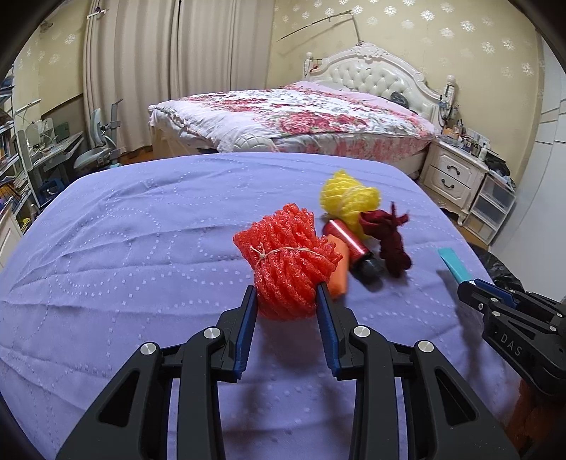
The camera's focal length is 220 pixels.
Prompt: How far back from the lens is the surface at (279, 226)? Round it. Use a full sentence.
Response: From where the picture was taken, the surface at (279, 226) is about 12 cm away.

Prompt: I need to know which is nearer the camera, the surface at (253, 346) or the surface at (452, 114). Use a full sentence.
Response: Of the surface at (253, 346) and the surface at (452, 114), the camera is closer to the surface at (253, 346).

Prompt: What's the 3D distance the surface at (452, 114) to the surface at (229, 90)? Round it. Use a full sentence.
Response: The segment joining the surface at (452, 114) and the surface at (229, 90) has a length of 260 cm.

Prompt: Find the distance between the surface at (253, 346) and the surface at (168, 201). Round it. Use a full sentence.
Response: The distance from the surface at (253, 346) to the surface at (168, 201) is 21 cm.

